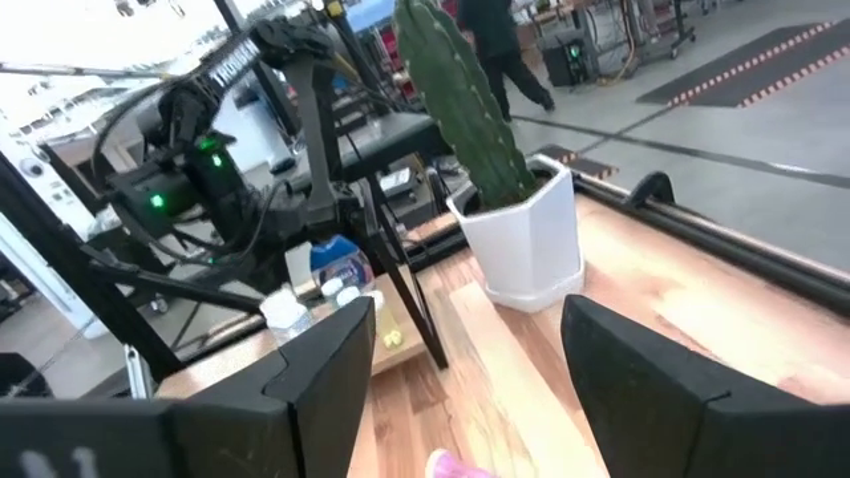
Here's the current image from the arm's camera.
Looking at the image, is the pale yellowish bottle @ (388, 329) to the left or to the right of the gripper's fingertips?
Left.
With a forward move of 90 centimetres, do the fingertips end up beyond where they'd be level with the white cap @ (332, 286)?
Yes.
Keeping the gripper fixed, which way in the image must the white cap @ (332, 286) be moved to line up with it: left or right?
Right.
